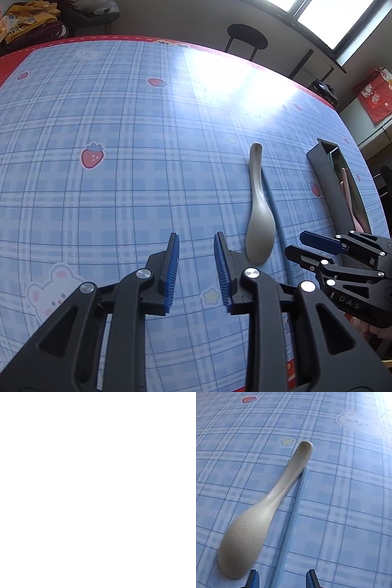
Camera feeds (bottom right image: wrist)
1. For this image, is pixel [276, 513] less than 10cm away from the camera? (yes/no)
no
2. I want to know how far the blue chopstick @ [282, 556] is from the camera. Use centimetres. Answer in a sentence.
That's 13.8cm.
3. Given 30cm, is pixel [359, 532] nearer the camera than that? (yes/no)
yes
4. What distance separates pixel [337, 539] from the camera? Use centimetres. Answer in a sentence.
I'd estimate 14.3cm.
5. How far into the scene is pixel [226, 536], counting from the camera? Use centimetres. Tell me briefly.
Looks like 13.4cm.
6. What distance separates the blue chopstick @ [282, 556] from pixel [337, 539]? Use centimetres. Tell me briefly.
~4.8cm
7. What's the camera's distance to pixel [328, 486]? Use centimetres. Tell me briefly.
About 17.3cm.
